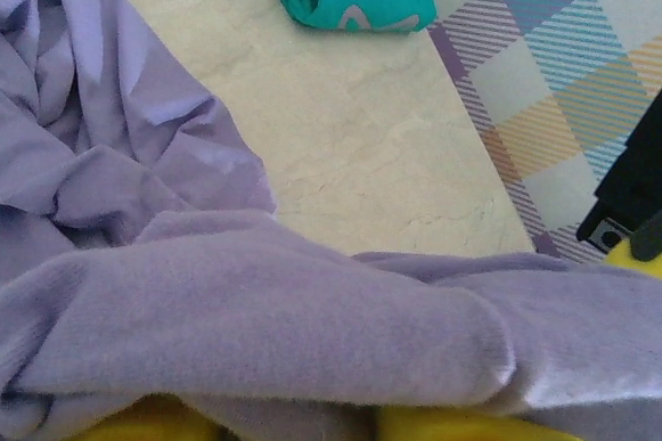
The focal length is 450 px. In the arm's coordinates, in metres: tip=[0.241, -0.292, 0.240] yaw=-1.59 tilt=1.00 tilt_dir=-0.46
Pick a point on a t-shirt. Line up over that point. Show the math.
T-shirt: at (253, 323)
Spot straight below the gripper: (294, 403)
Offset right in the image ≈ -0.028 m
Offset up in the image ≈ 0.007 m
Image right, in the arm's axes = (cos(yaw), sin(yaw)) = (cos(-1.59), sin(-1.59)) = (-0.019, -1.000)
Image up, in the arm's axes = (-sin(yaw), cos(yaw)) = (1.000, -0.019)
Move = offset right * image right + offset up * image up = -0.028 * (-0.019, -1.000) + 0.007 * (1.000, -0.019) = (0.008, 0.028) m
Goal = tip + move = (0.241, -0.292) + (0.008, 0.028) = (0.249, -0.264) m
Length of the move = sqrt(0.008^2 + 0.028^2) = 0.029 m
Lined up to begin with (within 0.02 m)? 0.029 >= 0.02, so no
